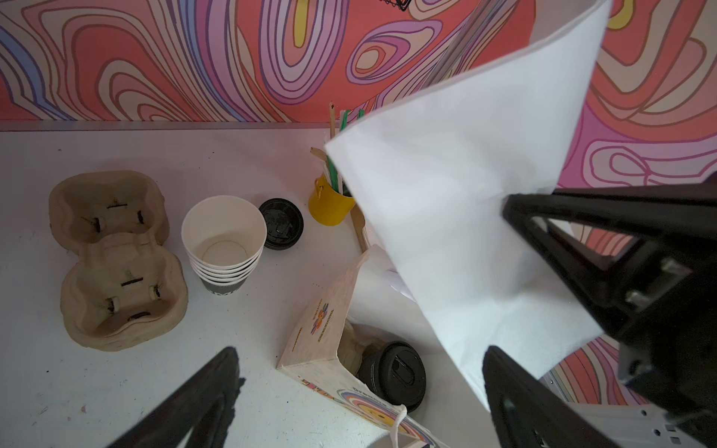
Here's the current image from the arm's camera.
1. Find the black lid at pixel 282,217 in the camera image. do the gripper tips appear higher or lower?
Lower.
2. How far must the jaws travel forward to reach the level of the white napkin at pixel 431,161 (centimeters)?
5.0 cm.
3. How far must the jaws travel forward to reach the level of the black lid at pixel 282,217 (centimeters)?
38.9 cm.
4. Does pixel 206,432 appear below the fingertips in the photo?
Yes.
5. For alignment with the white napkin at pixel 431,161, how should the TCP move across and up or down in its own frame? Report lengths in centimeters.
3.2 cm right, 5.9 cm up.
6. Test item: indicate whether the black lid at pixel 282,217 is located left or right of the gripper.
Left.
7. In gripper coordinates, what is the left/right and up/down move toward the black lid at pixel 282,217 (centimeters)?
15.4 cm left, 13.3 cm down.
